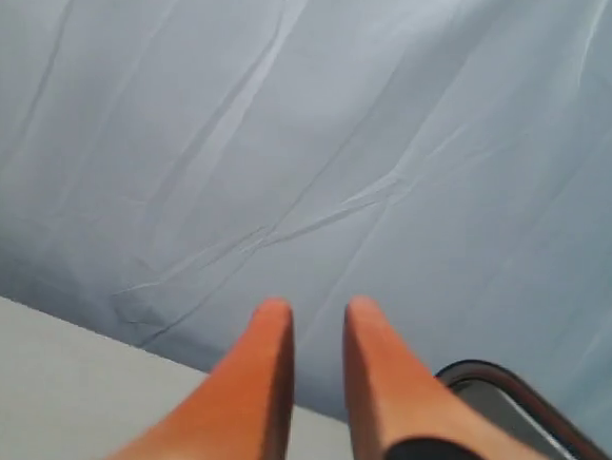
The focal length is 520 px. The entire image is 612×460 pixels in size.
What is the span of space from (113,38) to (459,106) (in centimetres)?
47.6

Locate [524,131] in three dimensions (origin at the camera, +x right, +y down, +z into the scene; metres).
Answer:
(0.331, -0.150, 0.781)

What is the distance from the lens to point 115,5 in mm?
615

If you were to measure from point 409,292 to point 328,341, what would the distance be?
158mm

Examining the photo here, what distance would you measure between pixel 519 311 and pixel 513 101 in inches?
15.08

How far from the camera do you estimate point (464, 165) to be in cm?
78.7

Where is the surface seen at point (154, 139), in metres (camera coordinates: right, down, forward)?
(-0.202, -0.120, 0.690)

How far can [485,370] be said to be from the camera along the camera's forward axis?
0.898 ft

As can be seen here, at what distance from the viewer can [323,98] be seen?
2.312 ft

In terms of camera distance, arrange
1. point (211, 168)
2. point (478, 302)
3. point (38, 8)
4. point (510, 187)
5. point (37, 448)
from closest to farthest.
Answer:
point (37, 448) → point (38, 8) → point (211, 168) → point (510, 187) → point (478, 302)

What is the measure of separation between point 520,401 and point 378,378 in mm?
211

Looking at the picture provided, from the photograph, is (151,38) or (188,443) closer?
(188,443)

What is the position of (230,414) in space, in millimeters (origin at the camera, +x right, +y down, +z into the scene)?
(-10, 25, 74)

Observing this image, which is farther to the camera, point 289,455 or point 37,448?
point 289,455

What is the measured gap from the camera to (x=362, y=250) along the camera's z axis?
2.694ft

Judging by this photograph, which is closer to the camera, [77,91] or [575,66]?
[77,91]

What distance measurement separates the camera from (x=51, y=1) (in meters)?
0.603

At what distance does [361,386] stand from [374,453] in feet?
0.051

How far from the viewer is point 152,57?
0.646 m

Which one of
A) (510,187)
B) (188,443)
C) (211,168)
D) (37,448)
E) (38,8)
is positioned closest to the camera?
(188,443)

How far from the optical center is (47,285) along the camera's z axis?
74.9cm

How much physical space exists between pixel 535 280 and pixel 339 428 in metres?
0.418

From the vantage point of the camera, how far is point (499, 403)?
0.267 meters
